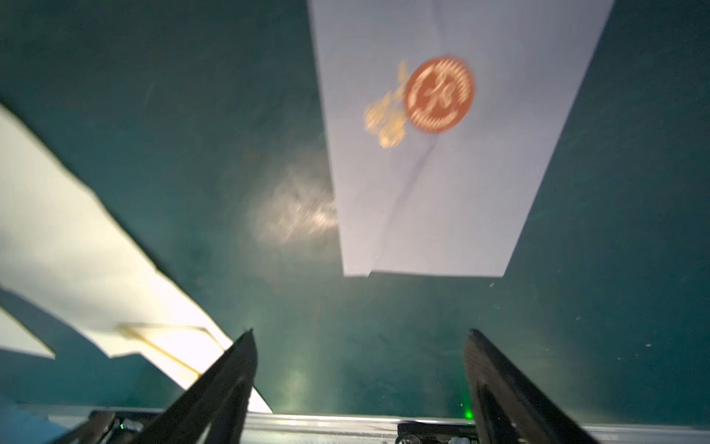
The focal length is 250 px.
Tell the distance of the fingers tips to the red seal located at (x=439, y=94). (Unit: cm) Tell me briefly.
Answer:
The red seal located at (x=439, y=94) is 10.6 cm away.
